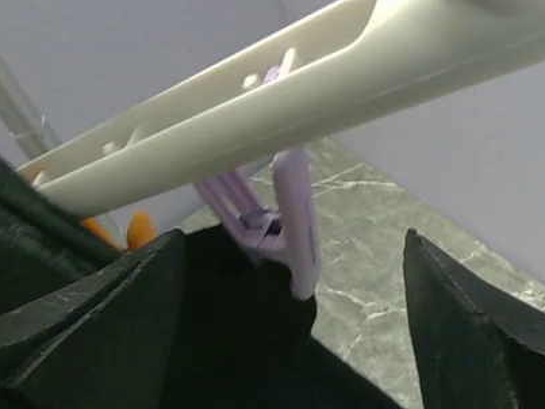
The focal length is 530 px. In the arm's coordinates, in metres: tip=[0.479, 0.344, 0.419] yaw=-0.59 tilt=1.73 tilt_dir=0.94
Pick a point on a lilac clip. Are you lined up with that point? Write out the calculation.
Lilac clip: pixel (280, 236)
Spot straight below the gripper: (291, 246)
Gap right in the image ~ -0.001 m
Gap up in the image ~ 0.000 m
Image right, in the arm's axes = (cos(yaw), sin(yaw)) = (cos(-0.59), sin(-0.59)) = (0.831, -0.556)
Image up, in the arm's axes = (-sin(yaw), cos(yaw)) = (0.556, 0.831)
Move = gap right * image right + gap up * image up = -0.001 * (0.831, -0.556) + 0.000 * (0.556, 0.831) = (-0.001, 0.001) m
Target = tip + move = (0.479, 0.344) + (-0.001, 0.001) = (0.478, 0.345) m
Distance to move = sqrt((-0.001)**2 + 0.001**2) = 0.001 m
Lined up (within 0.02 m)? 0.001 < 0.02, so yes
